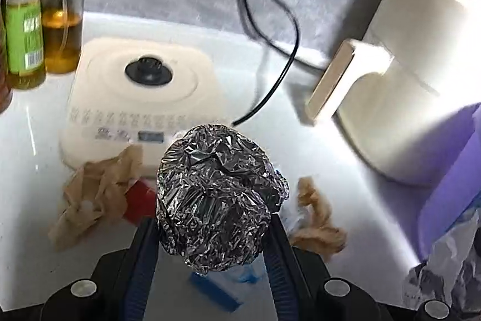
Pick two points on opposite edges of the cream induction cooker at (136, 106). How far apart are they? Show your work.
Physical size ≈ 16.6 cm
Edges: (69, 100), (225, 116)
Apparent size = √((225 − 69)² + (116 − 100)²) = 157 px
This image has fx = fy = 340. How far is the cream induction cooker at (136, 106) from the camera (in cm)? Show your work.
Distance from the camera = focal length × physical size / apparent size = 340 × 16.6 / 157 = 35.9 cm
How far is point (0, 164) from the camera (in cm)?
28.1
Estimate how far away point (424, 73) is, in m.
0.316
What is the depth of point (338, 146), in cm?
43.0
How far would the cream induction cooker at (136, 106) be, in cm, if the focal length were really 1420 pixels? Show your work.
Distance from the camera = focal length × physical size / apparent size = 1420 × 16.6 / 157 = 150.1 cm
